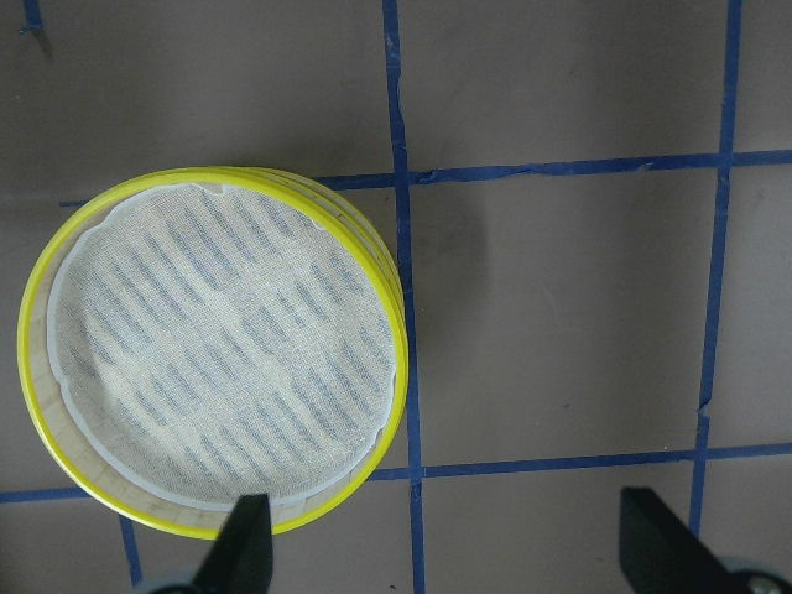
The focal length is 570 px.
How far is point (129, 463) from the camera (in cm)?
36.1
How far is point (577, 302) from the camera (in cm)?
44.4
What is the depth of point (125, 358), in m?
0.365
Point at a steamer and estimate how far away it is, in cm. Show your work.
Position in the image: (212, 359)
Opposite edges: (19, 367), (406, 336)
Size in the image = √((406 - 19)² + (367 - 336)²) = 388 px
Physical size ≈ 23.0 cm
Depth = focal length · physical size / size in the image = 570 · 23.0 / 388 = 33.8 cm
